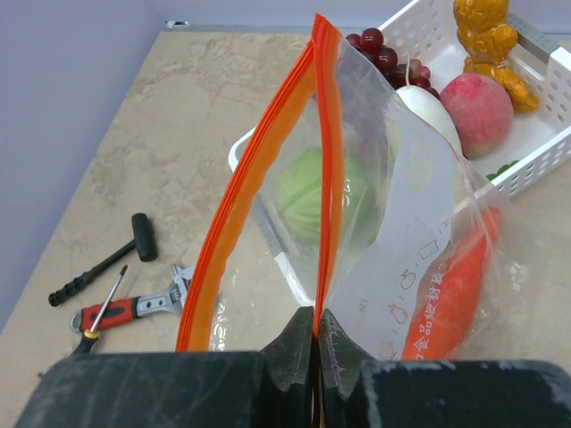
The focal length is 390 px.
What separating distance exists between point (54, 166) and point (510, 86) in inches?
27.35

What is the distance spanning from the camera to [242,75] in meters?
0.596

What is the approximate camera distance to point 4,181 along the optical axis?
0.642 m

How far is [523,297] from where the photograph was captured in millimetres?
315

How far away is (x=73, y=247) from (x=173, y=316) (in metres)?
0.262

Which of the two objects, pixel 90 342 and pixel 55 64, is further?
pixel 55 64

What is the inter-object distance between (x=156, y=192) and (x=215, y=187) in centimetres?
11.3

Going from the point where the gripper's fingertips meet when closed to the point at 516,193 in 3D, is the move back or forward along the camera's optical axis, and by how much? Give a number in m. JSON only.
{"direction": "forward", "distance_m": 0.194}

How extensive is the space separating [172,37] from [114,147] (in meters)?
0.229

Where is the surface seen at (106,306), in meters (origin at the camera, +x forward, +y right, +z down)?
(0.541, -0.239, 0.125)

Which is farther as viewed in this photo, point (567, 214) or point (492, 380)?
point (567, 214)

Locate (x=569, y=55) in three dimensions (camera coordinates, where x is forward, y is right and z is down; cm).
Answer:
(28.8, 22.7, -12.7)

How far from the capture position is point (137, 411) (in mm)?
31

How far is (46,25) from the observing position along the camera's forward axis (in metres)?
0.632

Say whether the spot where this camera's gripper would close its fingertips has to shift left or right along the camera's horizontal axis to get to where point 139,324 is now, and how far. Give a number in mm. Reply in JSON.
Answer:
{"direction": "left", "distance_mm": 203}

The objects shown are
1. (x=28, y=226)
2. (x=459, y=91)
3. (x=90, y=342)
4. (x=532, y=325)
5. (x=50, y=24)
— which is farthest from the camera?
(x=28, y=226)

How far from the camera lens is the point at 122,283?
1.863 ft

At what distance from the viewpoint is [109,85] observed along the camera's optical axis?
727 millimetres

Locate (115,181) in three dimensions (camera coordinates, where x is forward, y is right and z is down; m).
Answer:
(0.659, -0.276, -0.053)

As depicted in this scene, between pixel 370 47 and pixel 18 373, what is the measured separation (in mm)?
675

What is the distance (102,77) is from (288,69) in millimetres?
367

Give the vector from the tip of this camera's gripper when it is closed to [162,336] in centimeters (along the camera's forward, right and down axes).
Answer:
(35.5, -16.5, 11.7)

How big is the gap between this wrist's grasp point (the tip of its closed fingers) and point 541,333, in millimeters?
265

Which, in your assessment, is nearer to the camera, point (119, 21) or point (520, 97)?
point (520, 97)

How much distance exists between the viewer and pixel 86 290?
23.59 inches

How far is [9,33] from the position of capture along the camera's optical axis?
1.970 ft

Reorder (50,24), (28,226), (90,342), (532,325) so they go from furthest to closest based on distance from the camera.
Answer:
(28,226) > (50,24) > (90,342) > (532,325)
